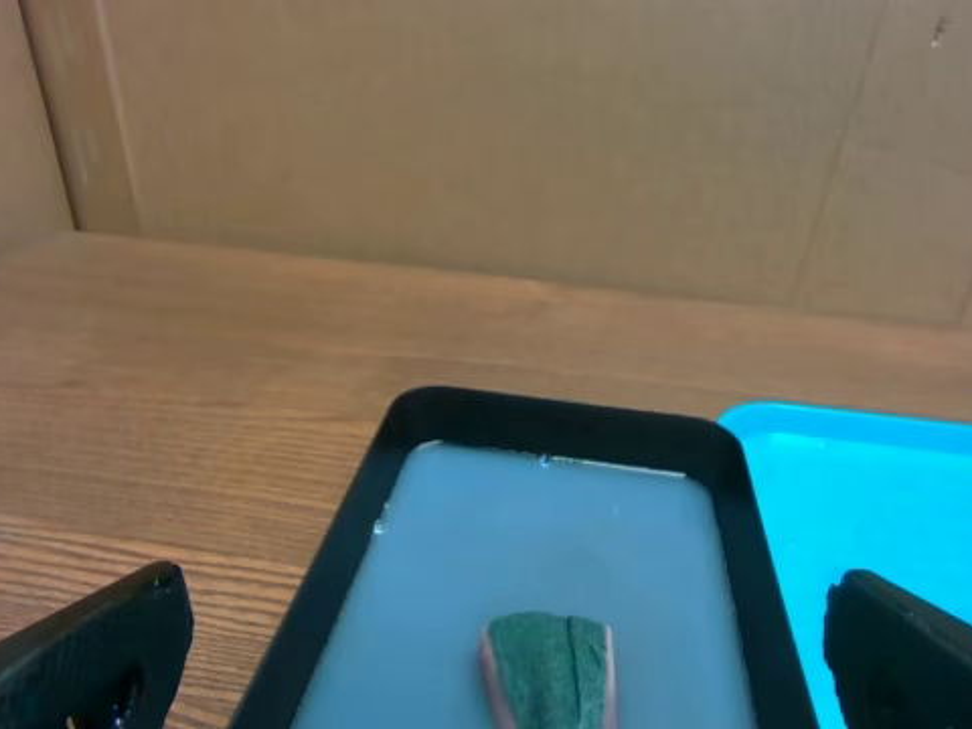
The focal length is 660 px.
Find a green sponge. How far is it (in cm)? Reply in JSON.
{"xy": [545, 651], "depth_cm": 24.5}
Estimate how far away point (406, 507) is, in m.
0.340
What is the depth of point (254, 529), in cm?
32.7
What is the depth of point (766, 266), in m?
0.593
